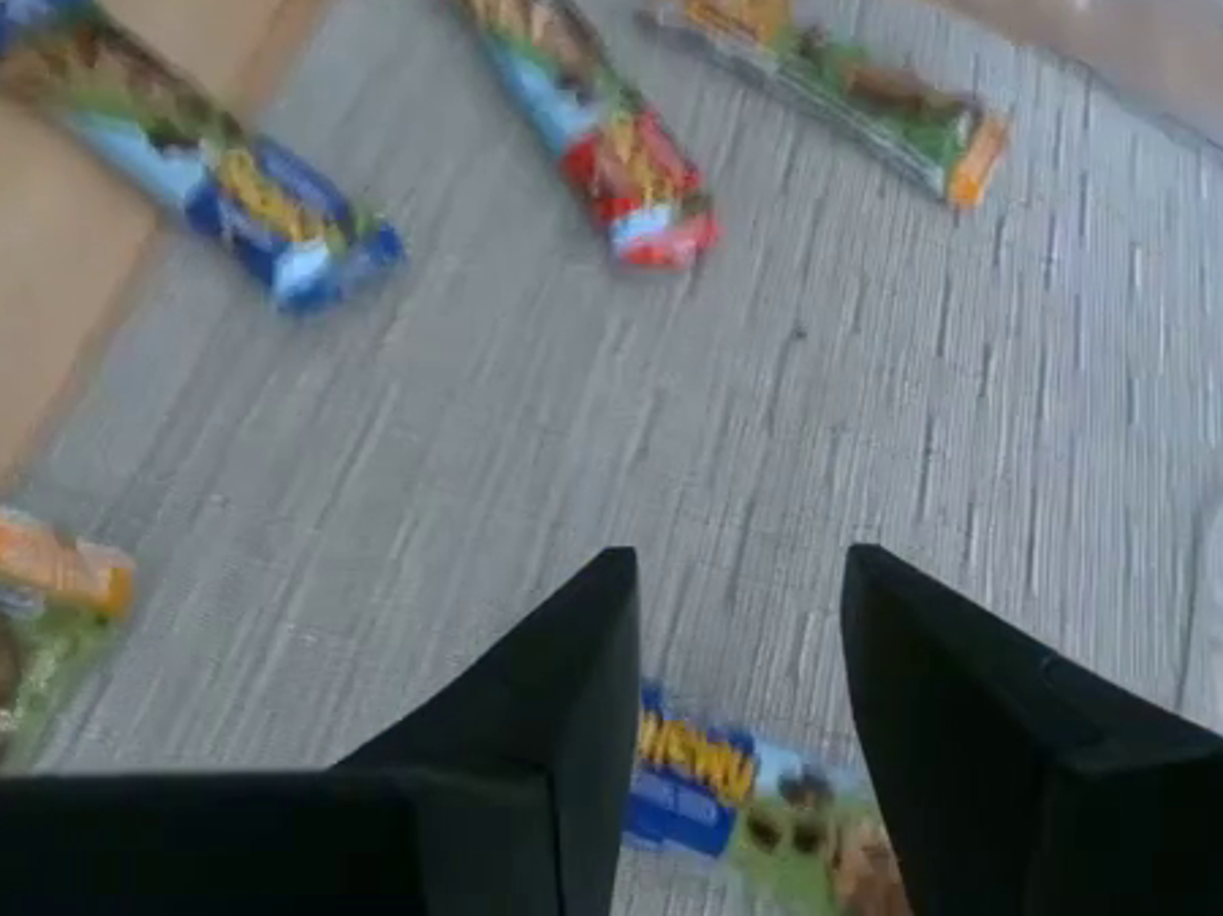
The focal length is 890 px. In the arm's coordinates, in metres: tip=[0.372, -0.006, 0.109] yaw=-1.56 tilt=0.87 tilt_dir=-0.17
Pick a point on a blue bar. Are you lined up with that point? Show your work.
Blue bar: at (710, 756)
Where the gripper would land, going straight down: (598, 736)
Offset right in the picture ≈ 0.024 m
Offset up in the picture ≈ -0.006 m
Picture right, in the arm's axes = (cos(yaw), sin(yaw)) = (cos(-1.56), sin(-1.56)) = (0.011, -1.000)
Picture up, in the arm's axes = (-sin(yaw), cos(yaw)) = (1.000, 0.011)
Move = offset right × picture right + offset up × picture up = 0.024 × (0.011, -1.000) + (-0.006) × (1.000, 0.011) = (-0.006, -0.024) m
Target = tip + move = (0.372, -0.006) + (-0.006, -0.024) = (0.366, -0.030) m
Length of the move = √((-0.006)² + (-0.024)²) = 0.025 m
Lined up (within 0.02 m)? 0.025 ≥ 0.02, so no
